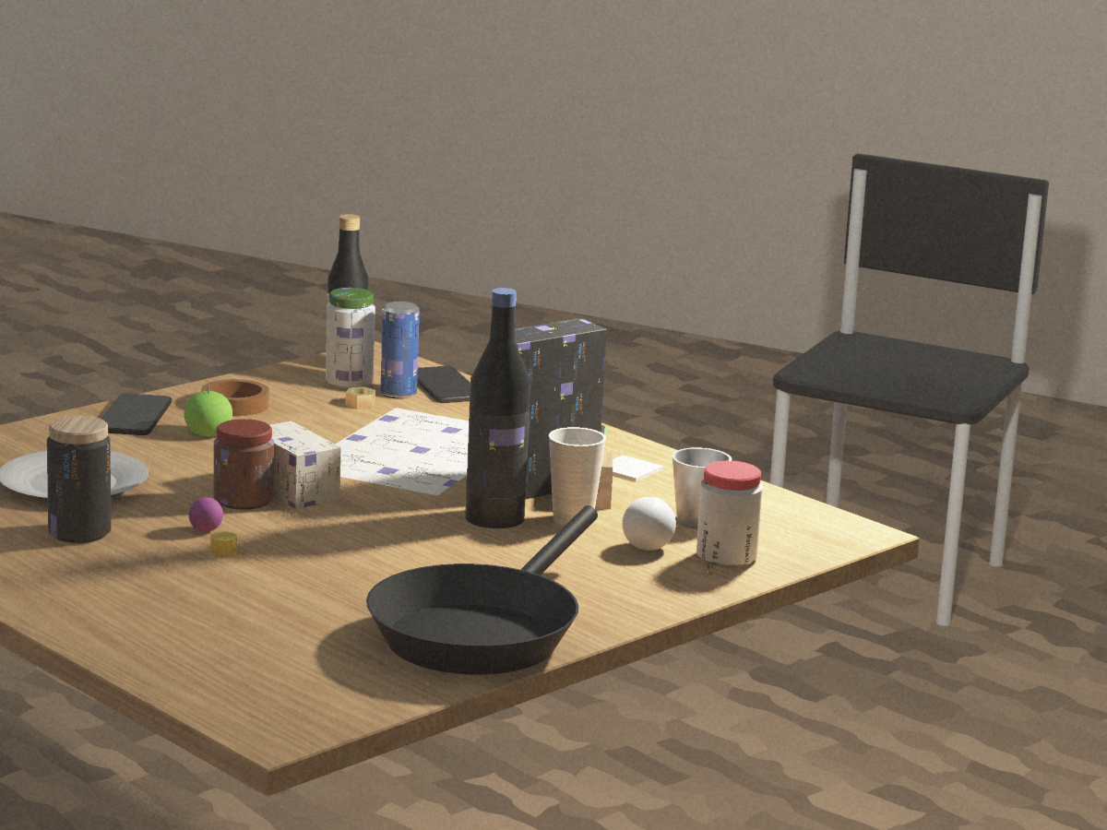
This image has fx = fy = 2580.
Input: From the camera, how far is the jar near column 729, row 514?
Output: Measured from the camera, the jar near column 729, row 514 is 3.14 m away.
Input: From the camera, how far is the cup near column 575, row 470?
Output: Measured from the camera, the cup near column 575, row 470 is 3.24 m away.
Input: From the camera, how far is the phone near column 136, row 413?
Output: Measured from the camera, the phone near column 136, row 413 is 3.60 m away.
Input: From the camera, how far is pixel column 556, row 327?
Output: Measured from the camera, pixel column 556, row 327 is 3.36 m away.
Input: From the camera, how far is pixel column 842, row 232?
Output: Measured from the camera, pixel column 842, row 232 is 6.87 m away.
Input: From the camera, how far is pixel column 548, row 549?
Output: Measured from the camera, pixel column 548, row 549 is 3.05 m away.
Input: Say the depth of pixel column 349, row 236.
Output: The distance between the camera and pixel column 349, row 236 comes out to 3.80 m.
